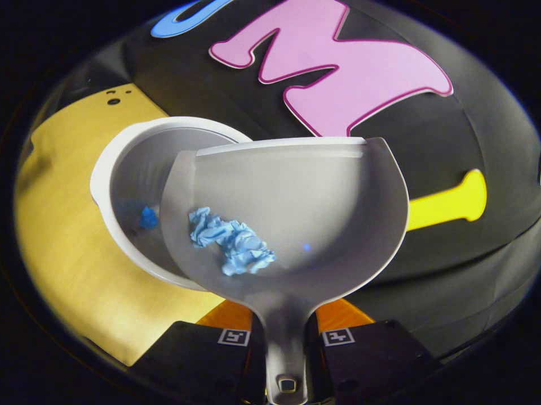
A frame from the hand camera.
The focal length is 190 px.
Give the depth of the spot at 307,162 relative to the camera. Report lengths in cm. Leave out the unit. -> 14.7
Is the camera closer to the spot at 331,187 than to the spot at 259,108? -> yes
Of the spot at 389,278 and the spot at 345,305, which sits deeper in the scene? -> spot at 389,278
